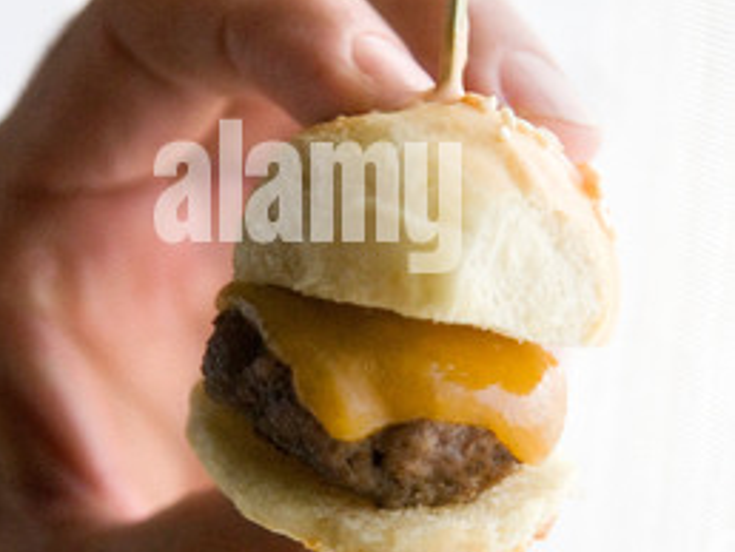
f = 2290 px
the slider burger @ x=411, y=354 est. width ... 5.3 cm
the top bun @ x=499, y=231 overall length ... 4.8 cm
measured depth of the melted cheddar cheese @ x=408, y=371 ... 30.2 cm
